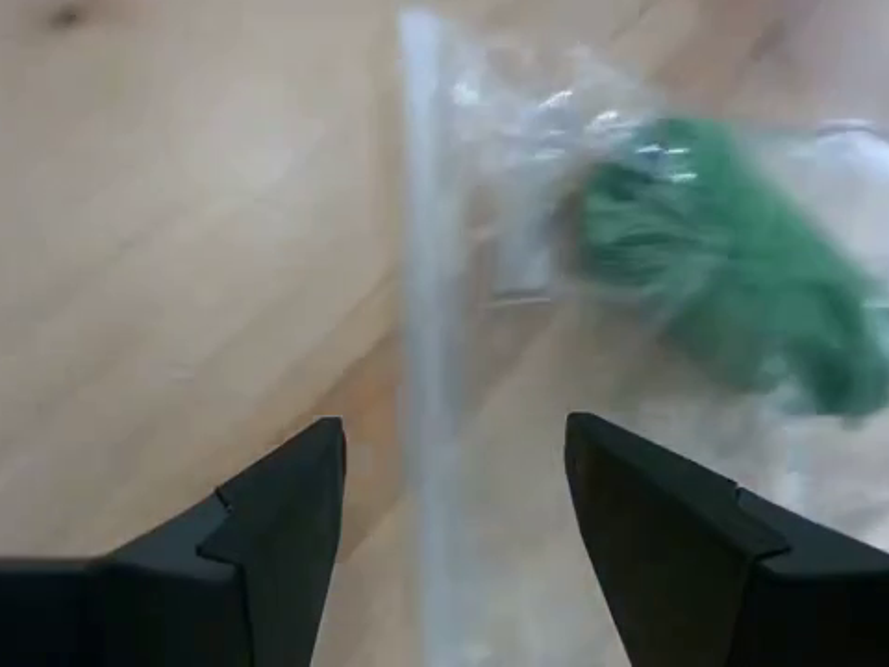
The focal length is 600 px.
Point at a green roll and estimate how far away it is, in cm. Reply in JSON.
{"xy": [704, 241], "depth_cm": 16.4}
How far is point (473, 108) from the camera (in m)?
0.150
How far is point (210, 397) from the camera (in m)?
0.117
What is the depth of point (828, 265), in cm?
16.7
